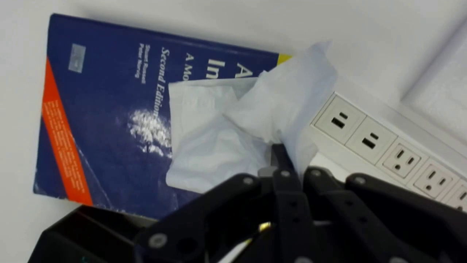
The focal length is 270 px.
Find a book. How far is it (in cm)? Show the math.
Position in the image: (114, 64)
Edges: (137, 215), (170, 34)
Size in pixels = √((170 - 137)² + (215 - 34)²) = 184 px
True size ≈ 17.7 cm
Depth = focal length · true size / size in pixels = 270 · 17.7 / 184 = 26.0 cm
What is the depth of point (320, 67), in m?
0.160
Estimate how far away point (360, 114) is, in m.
0.276
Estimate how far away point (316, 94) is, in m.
0.156
